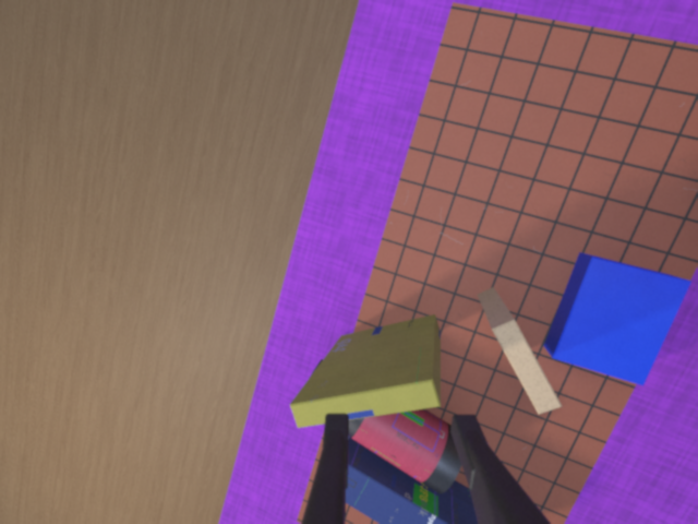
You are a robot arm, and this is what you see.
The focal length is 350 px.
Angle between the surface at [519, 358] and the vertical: 90 degrees
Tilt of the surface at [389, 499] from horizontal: 0 degrees
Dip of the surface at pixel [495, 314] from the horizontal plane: 90 degrees
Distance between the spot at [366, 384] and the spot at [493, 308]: 3.7in
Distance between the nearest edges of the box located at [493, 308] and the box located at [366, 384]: 1.4in
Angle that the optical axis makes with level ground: 73 degrees
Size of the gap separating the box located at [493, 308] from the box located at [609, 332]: 0.4in
